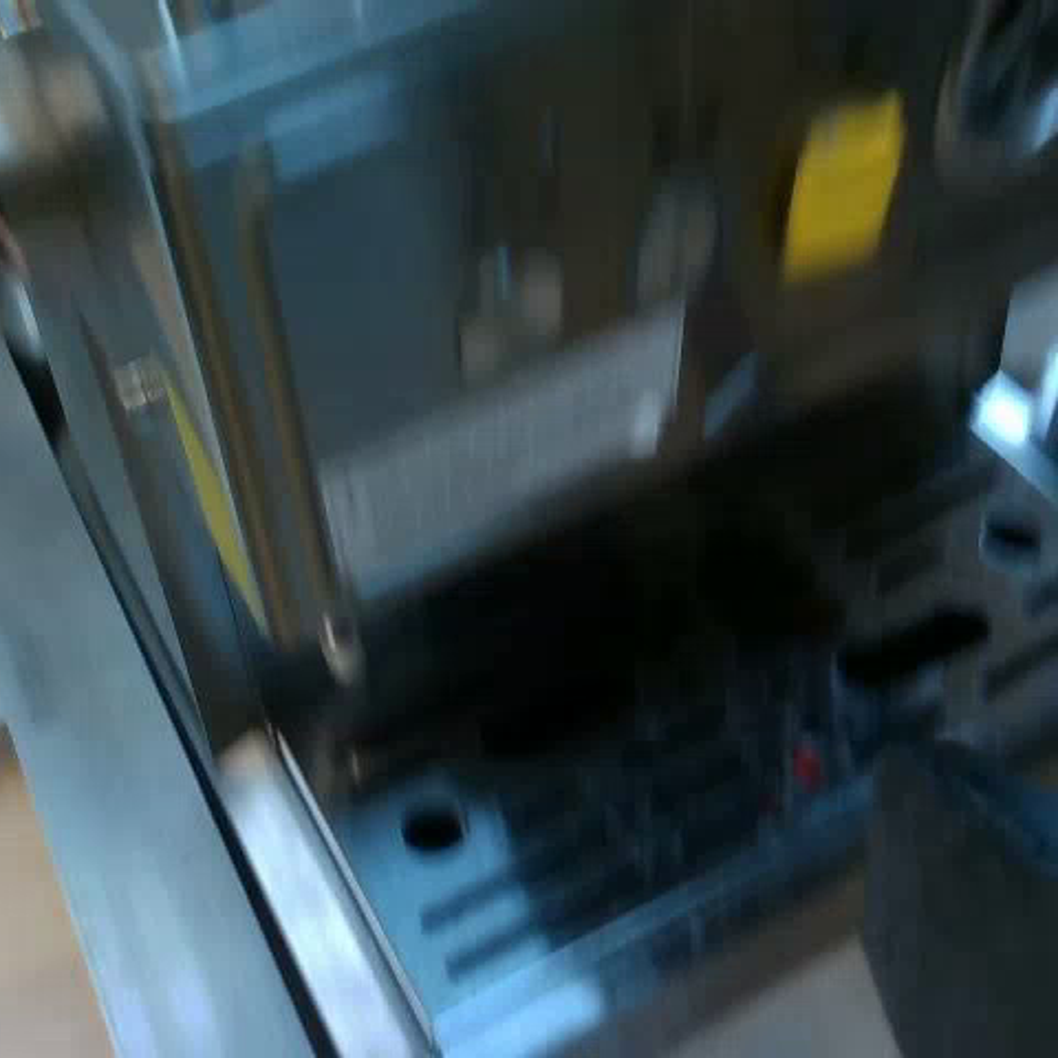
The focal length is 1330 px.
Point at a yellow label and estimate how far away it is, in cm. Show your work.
Pixel: (845, 181)
Endpoints: (825, 277), (860, 104)
Size in the image = sqrt((860 - 825)^2 + (277 - 104)^2) = 177 px
Actual size: about 3.2 cm
Distance = focal length * actual size / size in the image = 1330 * 3.2 / 177 = 24.0 cm
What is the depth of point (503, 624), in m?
0.446
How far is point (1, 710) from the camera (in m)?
0.478
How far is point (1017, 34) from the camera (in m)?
0.238
